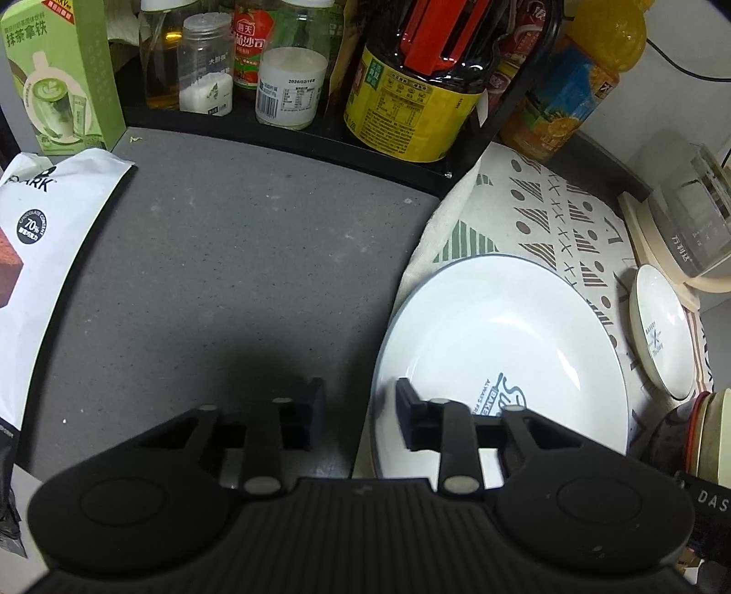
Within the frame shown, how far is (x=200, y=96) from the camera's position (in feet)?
0.702

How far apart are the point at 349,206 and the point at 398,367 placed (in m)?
0.136

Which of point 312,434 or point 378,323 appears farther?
point 378,323

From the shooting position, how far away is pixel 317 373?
0.649 ft

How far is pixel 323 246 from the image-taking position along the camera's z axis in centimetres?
23.2

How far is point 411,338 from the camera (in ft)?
0.601

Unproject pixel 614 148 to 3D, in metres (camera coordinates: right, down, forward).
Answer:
(0.389, -0.241, 0.375)

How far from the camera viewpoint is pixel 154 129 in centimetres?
23.4

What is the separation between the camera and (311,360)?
200 mm

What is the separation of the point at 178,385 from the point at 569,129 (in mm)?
438

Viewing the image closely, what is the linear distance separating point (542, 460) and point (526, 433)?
0.050ft

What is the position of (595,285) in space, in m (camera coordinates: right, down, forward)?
(0.248, -0.020, 0.300)

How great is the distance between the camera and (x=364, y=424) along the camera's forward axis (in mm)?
191

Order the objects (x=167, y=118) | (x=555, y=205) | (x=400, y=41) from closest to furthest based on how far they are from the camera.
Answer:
1. (x=400, y=41)
2. (x=167, y=118)
3. (x=555, y=205)

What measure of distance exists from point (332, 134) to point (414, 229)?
107 mm

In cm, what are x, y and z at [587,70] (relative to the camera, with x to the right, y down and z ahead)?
(22.6, -23.5, 22.3)

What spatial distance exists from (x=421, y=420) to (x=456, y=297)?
0.359 feet

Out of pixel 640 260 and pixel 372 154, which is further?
pixel 640 260

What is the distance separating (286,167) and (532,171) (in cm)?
27.7

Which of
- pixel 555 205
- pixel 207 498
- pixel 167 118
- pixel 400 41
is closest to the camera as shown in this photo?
pixel 207 498

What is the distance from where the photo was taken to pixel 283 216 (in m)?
0.234

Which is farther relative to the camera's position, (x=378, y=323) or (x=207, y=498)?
(x=378, y=323)

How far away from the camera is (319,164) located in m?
0.262
